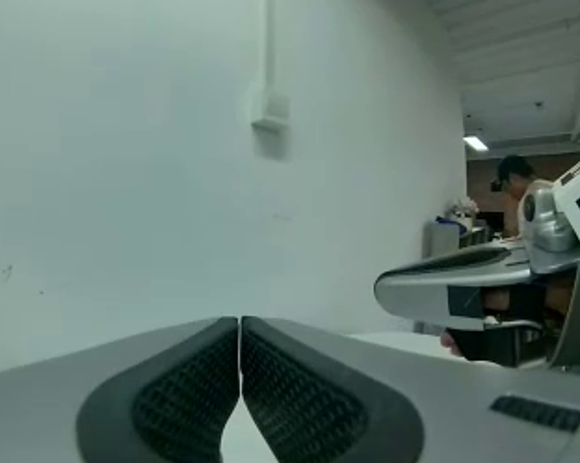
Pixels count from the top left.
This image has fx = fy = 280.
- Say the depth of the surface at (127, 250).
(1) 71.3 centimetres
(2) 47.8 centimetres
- (2) 47.8 centimetres
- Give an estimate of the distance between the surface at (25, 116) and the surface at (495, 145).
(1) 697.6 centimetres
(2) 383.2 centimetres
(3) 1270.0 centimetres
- (1) 697.6 centimetres
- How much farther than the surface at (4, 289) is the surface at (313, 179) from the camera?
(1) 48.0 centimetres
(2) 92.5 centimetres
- (1) 48.0 centimetres
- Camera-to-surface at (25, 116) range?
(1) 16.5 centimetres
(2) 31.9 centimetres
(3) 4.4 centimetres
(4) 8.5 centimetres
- (2) 31.9 centimetres
